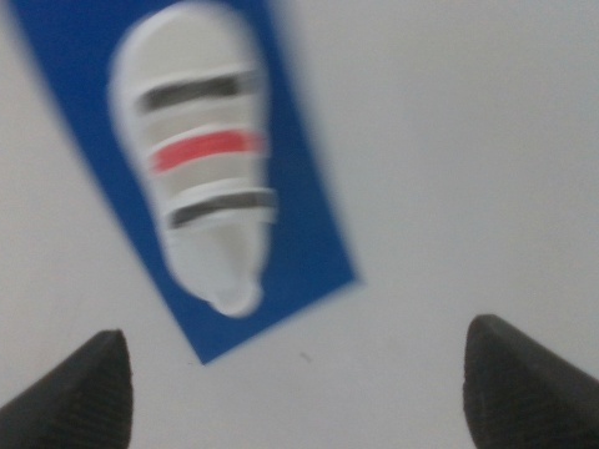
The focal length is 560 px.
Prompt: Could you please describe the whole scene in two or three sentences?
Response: A white, elongated, shoe-like object with two dark bands and a red band between them lies on a blue rectangle, which sits at an angle on a pale surface. Two dark, rounded shapes, likely the gripper's fingertips, reach in from the bottom corners. The picture is quite blurry, so fine details are hard to make out.

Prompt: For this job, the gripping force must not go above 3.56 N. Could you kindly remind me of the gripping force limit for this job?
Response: 3.56 N at most.

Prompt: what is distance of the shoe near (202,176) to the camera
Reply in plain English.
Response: The distance from the camera to the shoe near (202,176) is 22.2 centimeters.

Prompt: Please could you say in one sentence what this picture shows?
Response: It is a blurry close view of a white, shoe-like object with dark and red bands, lying on a blue rectangle on a pale surface.

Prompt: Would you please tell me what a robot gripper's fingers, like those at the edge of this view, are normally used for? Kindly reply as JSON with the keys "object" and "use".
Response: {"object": "gripper fingers", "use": "grasping and holding objects"}

